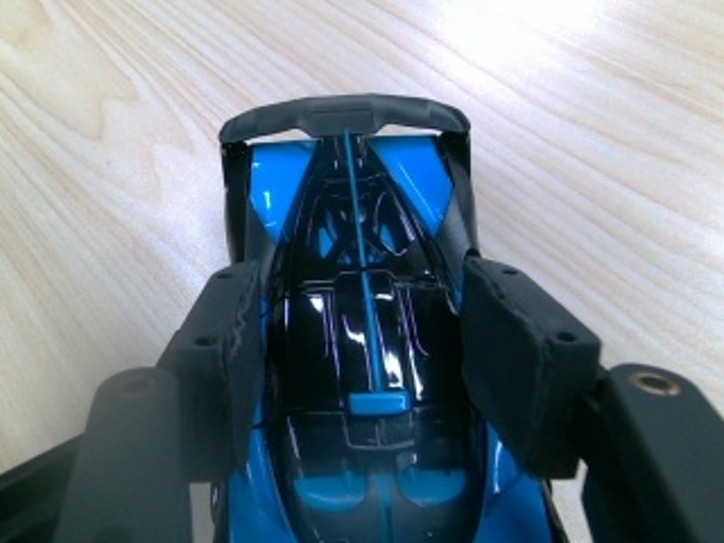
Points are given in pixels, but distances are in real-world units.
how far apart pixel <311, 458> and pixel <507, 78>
164 mm

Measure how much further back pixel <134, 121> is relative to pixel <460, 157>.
47 mm

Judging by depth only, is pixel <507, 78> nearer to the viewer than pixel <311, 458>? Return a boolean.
false

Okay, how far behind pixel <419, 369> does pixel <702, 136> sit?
94 mm

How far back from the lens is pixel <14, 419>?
123 mm

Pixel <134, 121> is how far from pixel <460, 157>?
125 mm

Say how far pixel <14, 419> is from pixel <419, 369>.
111 mm

